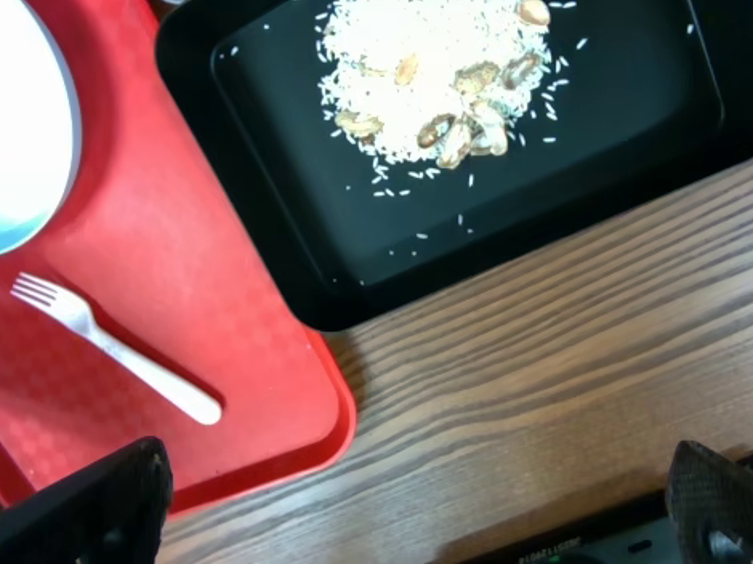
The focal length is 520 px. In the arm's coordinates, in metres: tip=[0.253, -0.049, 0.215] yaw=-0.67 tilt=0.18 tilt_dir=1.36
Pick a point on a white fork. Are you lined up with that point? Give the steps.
White fork: pixel (36, 292)
Going straight down, the gripper lands at: (450, 233)
Error right in the image ≈ -0.280 m
Error up in the image ≈ -0.046 m
Image right, in the arm's axes = (cos(yaw), sin(yaw)) = (cos(-0.67), sin(-0.67)) = (0.784, -0.621)
Image up, in the arm's axes = (-sin(yaw), cos(yaw)) = (0.621, 0.784)
Move = error right * image right + error up * image up = -0.280 * (0.784, -0.621) + (-0.046) * (0.621, 0.784) = (-0.248, 0.138) m
Goal = tip + move = (0.253, -0.049) + (-0.248, 0.138) = (0.005, 0.089) m
Distance to move = sqrt((-0.248)^2 + 0.138^2) = 0.284 m
Lined up (within 0.02 m)? 0.284 >= 0.02, so no
